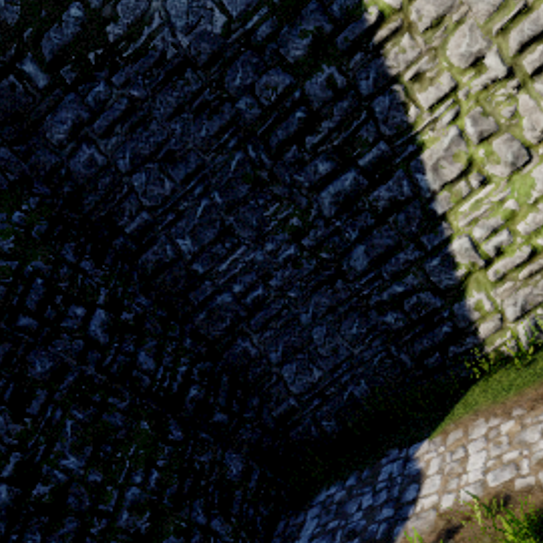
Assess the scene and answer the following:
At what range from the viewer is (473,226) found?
9.46 m

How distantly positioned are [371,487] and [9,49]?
8.77 meters

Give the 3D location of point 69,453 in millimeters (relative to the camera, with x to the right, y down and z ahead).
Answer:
(-2515, 2345, 8268)

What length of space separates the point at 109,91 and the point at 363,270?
4779mm

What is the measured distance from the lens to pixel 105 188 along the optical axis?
1136 centimetres

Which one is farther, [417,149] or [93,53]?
[93,53]

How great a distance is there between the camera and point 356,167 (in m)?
10.0

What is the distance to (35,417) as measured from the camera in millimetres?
8403

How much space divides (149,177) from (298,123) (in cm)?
263

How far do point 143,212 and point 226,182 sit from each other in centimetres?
147

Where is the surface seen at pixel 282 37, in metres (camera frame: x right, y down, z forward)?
(0.26, -3.20, 10.17)

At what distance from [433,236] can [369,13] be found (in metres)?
3.08

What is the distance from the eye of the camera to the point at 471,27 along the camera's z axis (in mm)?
9096

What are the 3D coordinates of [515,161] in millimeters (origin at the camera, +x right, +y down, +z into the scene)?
(3446, -1481, 9100)

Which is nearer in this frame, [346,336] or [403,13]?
[403,13]

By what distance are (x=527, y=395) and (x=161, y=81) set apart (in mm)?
7202

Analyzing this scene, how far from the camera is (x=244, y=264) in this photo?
10.9 metres

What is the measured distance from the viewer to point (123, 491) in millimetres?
8345

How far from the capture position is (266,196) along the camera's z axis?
10.7 metres

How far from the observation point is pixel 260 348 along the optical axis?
10873 millimetres

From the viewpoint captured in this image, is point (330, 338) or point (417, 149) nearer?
point (417, 149)
